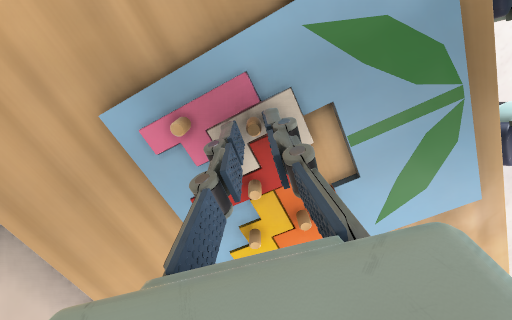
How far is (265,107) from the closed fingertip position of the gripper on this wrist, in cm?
4.0

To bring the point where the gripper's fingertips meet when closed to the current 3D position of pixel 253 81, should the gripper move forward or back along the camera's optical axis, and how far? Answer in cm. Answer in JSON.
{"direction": "forward", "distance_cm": 1.9}

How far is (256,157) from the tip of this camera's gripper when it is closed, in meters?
0.047

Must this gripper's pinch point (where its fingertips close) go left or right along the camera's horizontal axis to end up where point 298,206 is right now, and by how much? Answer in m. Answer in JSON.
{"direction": "right", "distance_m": 0.047}

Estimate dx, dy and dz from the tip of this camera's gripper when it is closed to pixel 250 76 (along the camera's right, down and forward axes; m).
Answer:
(-0.003, -0.054, 0.017)

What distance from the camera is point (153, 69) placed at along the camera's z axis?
0.203 metres

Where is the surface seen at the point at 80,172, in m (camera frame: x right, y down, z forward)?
(-0.193, 0.014, 0.246)

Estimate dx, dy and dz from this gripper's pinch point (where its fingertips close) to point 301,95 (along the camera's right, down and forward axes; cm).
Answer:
(4.1, -4.0, 2.4)

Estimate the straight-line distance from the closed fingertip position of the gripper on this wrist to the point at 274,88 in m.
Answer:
0.053

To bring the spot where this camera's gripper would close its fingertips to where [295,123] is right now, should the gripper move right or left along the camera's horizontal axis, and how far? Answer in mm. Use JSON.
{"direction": "right", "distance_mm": 27}

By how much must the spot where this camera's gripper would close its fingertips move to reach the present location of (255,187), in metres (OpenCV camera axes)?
(0.001, 0.041, 0.040)

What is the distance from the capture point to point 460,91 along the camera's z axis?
0.191 meters

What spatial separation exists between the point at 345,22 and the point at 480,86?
0.149 m

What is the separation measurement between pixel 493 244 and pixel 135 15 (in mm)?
474

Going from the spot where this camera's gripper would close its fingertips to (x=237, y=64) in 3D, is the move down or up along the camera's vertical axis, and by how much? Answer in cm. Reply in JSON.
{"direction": "up", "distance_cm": 6.3}

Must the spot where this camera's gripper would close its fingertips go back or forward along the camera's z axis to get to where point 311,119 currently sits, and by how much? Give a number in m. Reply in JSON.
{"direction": "forward", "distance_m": 0.041}

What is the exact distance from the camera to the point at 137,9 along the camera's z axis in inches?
7.25

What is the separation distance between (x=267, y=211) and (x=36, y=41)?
0.856 feet

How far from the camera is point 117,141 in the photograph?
231mm

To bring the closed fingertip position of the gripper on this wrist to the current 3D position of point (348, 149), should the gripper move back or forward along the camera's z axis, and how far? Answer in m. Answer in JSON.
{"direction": "forward", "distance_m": 0.052}
